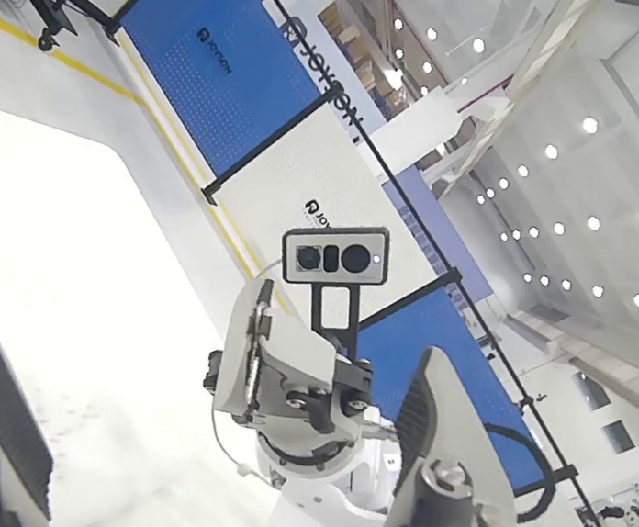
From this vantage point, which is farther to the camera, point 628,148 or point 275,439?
point 628,148

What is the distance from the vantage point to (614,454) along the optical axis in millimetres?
5236

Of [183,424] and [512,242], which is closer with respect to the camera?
[183,424]

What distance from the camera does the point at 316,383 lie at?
193mm

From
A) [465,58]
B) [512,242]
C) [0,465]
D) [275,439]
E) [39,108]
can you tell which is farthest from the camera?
[512,242]

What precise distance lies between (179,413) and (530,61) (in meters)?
5.46

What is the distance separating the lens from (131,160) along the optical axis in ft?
7.90

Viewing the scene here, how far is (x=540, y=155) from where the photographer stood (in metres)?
6.21

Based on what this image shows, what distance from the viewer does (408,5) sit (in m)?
5.98

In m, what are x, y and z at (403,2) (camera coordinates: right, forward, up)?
(0.962, 5.971, 3.089)

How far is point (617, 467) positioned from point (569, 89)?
401.9cm

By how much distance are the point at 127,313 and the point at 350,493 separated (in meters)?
0.31

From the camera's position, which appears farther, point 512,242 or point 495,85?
point 512,242

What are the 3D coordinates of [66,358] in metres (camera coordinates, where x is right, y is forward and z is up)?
(-0.223, 0.350, -0.081)

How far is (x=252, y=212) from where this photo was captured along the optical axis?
3.19m

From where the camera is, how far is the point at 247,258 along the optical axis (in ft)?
10.47

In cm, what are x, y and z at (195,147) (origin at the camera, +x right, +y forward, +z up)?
(-89.2, 322.2, 84.4)

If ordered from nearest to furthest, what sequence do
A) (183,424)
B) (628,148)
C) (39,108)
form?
(183,424), (39,108), (628,148)

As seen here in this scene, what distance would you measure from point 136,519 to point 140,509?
0.033 feet

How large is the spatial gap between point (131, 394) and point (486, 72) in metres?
5.52

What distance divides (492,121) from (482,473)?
6.26m

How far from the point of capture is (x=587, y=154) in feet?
18.35

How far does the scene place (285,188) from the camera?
3132 millimetres
